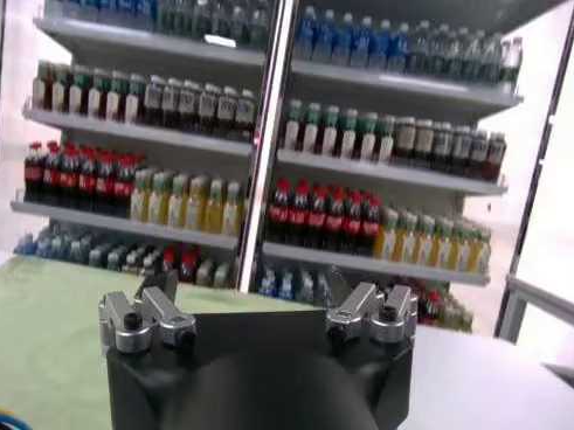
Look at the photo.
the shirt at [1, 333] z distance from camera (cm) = 32.4
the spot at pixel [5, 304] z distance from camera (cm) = 36.5
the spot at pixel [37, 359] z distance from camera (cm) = 30.5
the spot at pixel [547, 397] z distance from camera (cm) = 40.1
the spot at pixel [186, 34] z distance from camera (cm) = 99.7
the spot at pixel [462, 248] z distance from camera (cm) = 103.9
